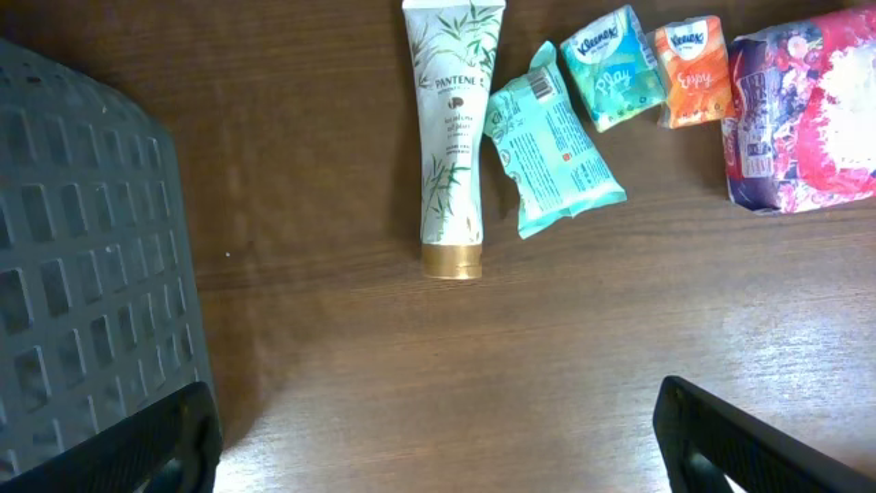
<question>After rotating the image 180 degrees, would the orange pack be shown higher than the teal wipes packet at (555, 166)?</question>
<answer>no</answer>
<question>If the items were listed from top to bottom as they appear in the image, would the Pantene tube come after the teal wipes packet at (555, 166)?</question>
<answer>no</answer>
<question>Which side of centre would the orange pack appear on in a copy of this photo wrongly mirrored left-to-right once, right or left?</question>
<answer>left</answer>
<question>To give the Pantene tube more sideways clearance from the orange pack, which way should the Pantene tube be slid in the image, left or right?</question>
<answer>left</answer>
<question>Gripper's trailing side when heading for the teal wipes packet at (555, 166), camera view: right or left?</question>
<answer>left</answer>
